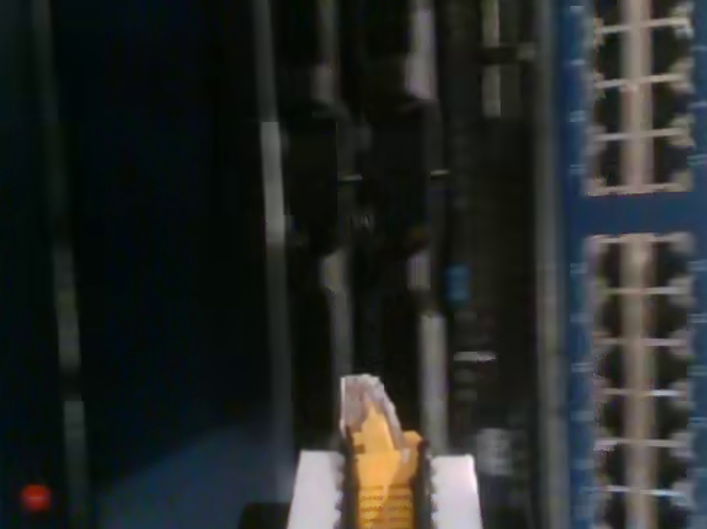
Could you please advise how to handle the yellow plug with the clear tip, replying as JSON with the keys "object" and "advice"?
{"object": "yellow plug with clear tip", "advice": "Grip it gently by the yellow body, avoid squeezing or bending the clear tip, and keep it straight when inserting it."}
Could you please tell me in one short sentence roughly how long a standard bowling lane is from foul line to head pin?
It is about 18.3 metres (60 feet) long.
Tell me the distance from the viewpoint to the spot at pixel (642,458). A rough figure will do.
24cm
The blue switch at (640,271) is how far from the camera? A rough figure will do.
24cm
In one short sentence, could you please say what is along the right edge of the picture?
It is a blue panel with two blocks of network-style ports.
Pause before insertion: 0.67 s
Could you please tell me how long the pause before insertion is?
0.67 s
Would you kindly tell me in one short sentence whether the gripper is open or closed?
The gripper is closed around an object.
